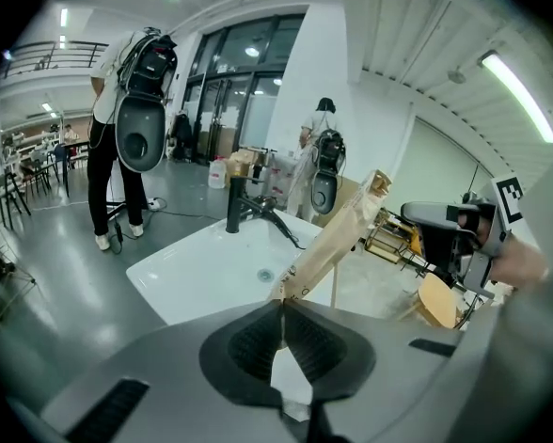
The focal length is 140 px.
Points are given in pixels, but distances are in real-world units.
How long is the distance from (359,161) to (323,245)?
264.4cm

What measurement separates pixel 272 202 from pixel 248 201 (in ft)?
0.735

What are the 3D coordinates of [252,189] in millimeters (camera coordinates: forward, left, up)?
(1963, 336, 449)

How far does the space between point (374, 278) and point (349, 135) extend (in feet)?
7.426

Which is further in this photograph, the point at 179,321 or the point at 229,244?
the point at 229,244

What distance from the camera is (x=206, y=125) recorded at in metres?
3.305

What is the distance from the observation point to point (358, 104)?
180.2 centimetres

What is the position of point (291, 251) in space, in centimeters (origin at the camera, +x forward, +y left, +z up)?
(57.1, -5.9, -12.3)

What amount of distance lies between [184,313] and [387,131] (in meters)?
3.040

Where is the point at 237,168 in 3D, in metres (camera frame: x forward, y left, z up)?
(2.255, 0.645, 0.872)

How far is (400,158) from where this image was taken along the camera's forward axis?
1830 millimetres

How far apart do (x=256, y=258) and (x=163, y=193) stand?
2.048 meters

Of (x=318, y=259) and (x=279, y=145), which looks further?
(x=279, y=145)

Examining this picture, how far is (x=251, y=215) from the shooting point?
0.526 meters

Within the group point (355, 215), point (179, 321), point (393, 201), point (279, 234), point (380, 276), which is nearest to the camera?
point (355, 215)

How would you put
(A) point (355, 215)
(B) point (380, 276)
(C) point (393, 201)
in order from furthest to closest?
1. (C) point (393, 201)
2. (B) point (380, 276)
3. (A) point (355, 215)

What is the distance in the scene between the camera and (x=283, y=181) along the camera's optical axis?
2.230 meters

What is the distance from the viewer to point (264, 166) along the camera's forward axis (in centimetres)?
183.1

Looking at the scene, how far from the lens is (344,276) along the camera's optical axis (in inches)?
60.25

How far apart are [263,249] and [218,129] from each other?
13.056 ft

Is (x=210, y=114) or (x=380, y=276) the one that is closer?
(x=380, y=276)

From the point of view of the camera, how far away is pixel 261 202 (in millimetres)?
568

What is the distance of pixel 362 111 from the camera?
1.819m
